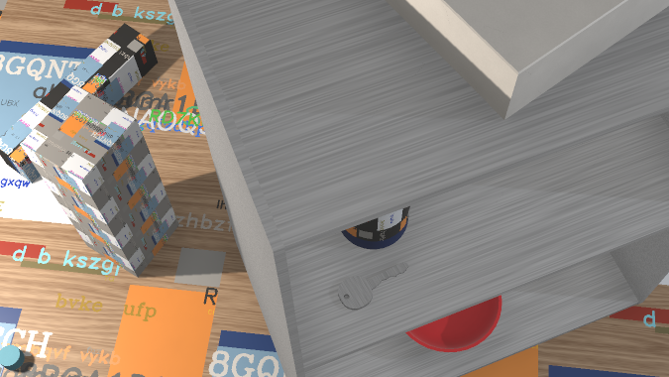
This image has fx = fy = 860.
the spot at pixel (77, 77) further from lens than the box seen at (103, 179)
yes
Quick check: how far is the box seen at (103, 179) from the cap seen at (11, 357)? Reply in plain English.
The Euclidean distance from the box seen at (103, 179) to the cap seen at (11, 357) measures 23.1 centimetres.
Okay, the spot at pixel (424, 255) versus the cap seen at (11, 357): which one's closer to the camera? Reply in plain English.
Looking at the spot at pixel (424, 255) and the cap seen at (11, 357), the camera sits closer to the spot at pixel (424, 255).
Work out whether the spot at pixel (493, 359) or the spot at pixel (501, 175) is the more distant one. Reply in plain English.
Between the spot at pixel (501, 175) and the spot at pixel (493, 359), the one that lies farther from the camera is the spot at pixel (493, 359).
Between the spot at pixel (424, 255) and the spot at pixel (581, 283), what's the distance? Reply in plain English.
The vector from the spot at pixel (424, 255) to the spot at pixel (581, 283) has a length of 28.6 centimetres.
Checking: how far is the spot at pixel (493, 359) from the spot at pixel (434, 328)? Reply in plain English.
distance from the spot at pixel (493, 359) to the spot at pixel (434, 328) is roughly 6.3 centimetres
